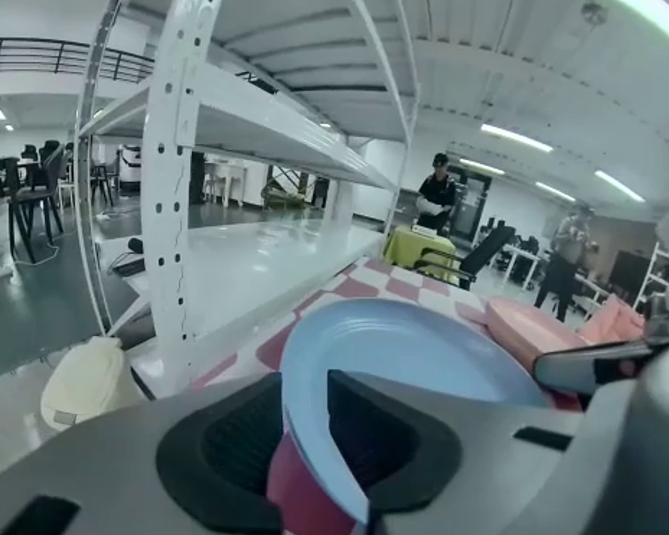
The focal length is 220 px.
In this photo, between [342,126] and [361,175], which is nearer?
[361,175]

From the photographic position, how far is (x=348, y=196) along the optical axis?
2114mm

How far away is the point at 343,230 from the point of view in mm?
1652

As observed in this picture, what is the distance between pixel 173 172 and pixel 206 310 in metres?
0.262

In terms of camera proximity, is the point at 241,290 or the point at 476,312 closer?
the point at 476,312

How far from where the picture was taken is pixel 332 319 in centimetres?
22.2

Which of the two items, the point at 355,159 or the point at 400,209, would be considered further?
the point at 400,209

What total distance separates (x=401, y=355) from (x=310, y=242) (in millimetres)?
842

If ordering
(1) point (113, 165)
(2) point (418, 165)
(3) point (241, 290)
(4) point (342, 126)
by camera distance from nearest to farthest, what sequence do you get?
(3) point (241, 290)
(4) point (342, 126)
(1) point (113, 165)
(2) point (418, 165)

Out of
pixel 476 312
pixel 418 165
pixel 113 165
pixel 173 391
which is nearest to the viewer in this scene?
pixel 173 391

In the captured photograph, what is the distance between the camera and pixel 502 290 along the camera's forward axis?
3.485m

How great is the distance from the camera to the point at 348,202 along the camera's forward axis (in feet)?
7.028

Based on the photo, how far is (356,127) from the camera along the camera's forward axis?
1573mm

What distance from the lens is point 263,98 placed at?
24.0 centimetres

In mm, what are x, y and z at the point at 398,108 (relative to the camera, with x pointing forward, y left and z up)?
(991, -358, 826)

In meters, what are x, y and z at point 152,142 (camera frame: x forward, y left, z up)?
(0.141, 0.163, 0.118)

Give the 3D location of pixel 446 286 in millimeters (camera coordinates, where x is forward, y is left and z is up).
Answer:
(495, -265, -44)

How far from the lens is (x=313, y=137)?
15.22 inches

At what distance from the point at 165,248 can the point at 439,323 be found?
334 millimetres

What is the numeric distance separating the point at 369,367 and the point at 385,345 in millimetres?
38

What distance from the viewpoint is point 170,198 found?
18.0cm

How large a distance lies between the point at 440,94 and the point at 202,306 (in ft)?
14.340

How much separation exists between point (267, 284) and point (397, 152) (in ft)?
18.108
